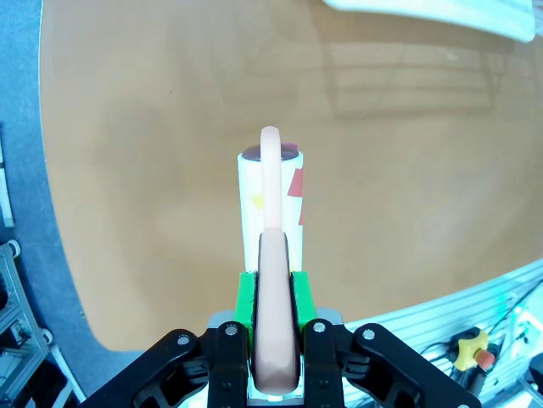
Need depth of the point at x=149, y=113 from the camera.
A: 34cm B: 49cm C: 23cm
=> A
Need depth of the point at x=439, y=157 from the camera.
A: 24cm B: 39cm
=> B
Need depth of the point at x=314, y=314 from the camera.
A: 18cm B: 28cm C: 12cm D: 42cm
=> C
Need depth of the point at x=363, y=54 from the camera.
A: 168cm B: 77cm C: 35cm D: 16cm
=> C
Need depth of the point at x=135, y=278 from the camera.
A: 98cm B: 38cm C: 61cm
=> B
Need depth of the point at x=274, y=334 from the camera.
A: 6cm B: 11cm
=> B
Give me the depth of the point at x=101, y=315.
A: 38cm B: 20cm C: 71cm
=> A
